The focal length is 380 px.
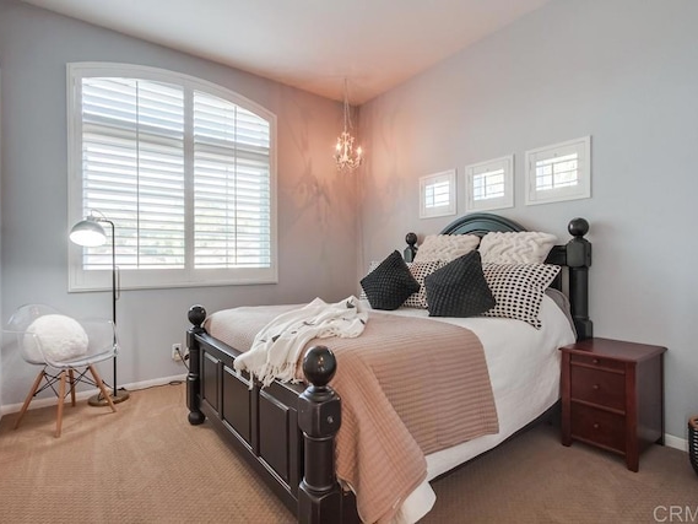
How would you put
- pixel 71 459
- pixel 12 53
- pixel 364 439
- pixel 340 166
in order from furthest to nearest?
pixel 340 166 → pixel 12 53 → pixel 71 459 → pixel 364 439

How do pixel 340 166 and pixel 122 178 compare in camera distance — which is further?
pixel 340 166

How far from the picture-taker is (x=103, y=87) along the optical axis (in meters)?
2.95

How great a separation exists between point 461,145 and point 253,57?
79.0 inches

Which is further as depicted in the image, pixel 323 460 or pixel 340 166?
pixel 340 166

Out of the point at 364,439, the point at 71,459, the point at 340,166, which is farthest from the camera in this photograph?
the point at 340,166

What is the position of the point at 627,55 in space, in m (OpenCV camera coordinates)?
(1.69, -1.25, 2.39)

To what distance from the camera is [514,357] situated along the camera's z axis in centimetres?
195

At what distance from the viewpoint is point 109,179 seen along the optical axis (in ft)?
9.71

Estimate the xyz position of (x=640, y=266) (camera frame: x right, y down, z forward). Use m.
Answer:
(1.73, 0.03, 2.33)

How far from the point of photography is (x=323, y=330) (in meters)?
1.61

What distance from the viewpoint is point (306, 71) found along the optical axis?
367 cm

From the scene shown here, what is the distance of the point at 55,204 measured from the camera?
276 cm

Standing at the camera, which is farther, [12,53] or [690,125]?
[12,53]

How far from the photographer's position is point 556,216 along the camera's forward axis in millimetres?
2740

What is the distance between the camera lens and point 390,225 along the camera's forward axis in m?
4.09

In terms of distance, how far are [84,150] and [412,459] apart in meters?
3.11

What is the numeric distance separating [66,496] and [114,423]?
2.58 feet

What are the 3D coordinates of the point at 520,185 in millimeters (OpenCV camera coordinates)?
(1300, -577, 2956)

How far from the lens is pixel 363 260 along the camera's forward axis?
4.41 m

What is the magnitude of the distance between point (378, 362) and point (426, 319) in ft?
2.56

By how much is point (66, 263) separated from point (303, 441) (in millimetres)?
2468

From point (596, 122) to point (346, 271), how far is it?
106 inches
